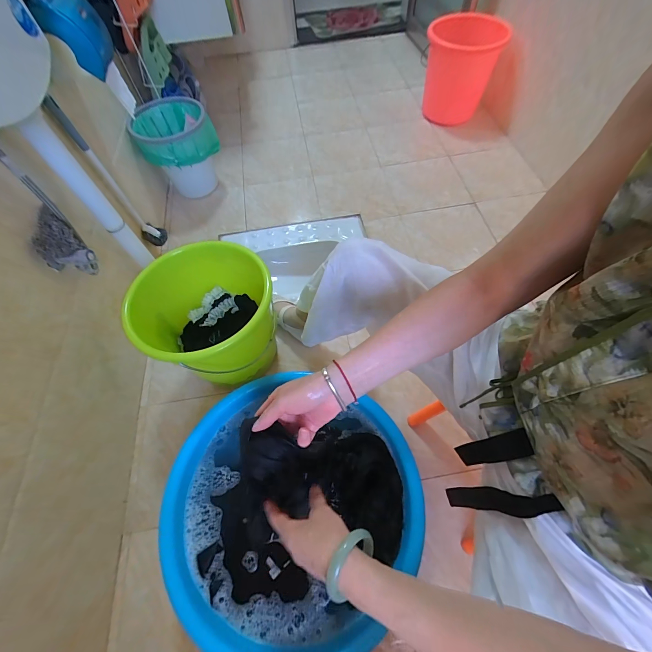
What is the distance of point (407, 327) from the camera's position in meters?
0.36

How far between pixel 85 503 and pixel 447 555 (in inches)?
30.86

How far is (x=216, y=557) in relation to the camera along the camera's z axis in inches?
22.44

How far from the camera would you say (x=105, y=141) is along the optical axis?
0.90m

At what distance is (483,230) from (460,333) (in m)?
0.97

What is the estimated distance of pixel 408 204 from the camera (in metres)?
1.20

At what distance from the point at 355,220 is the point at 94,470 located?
3.609ft

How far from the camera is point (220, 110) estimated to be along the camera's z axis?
1239 millimetres

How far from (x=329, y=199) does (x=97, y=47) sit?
30.58 inches

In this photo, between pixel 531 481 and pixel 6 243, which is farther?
pixel 6 243

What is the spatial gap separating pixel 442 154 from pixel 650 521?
4.869ft

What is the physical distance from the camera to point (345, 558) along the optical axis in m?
0.30

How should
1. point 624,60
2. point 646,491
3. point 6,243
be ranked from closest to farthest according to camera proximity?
point 646,491, point 6,243, point 624,60

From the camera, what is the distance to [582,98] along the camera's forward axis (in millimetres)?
985

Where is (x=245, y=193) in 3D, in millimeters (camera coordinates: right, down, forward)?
(-330, -541, 1220)

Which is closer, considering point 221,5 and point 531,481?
point 531,481

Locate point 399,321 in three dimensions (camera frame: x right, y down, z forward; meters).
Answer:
(0.091, -0.005, 0.373)

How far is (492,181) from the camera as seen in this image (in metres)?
1.22

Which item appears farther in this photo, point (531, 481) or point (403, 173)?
point (403, 173)

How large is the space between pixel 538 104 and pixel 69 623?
1.99 m

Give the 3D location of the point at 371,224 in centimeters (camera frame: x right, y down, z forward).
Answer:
(17.6, -39.2, 115.7)

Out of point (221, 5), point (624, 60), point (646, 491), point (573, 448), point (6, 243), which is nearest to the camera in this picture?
point (646, 491)

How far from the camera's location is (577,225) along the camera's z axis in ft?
0.79
